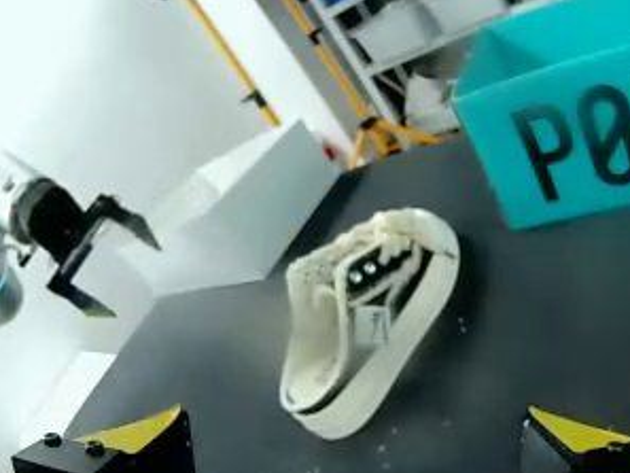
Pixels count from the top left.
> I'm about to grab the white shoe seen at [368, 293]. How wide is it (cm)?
Approximately 13.5 centimeters.
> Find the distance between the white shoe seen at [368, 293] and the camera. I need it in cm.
Approximately 37.8 centimeters.
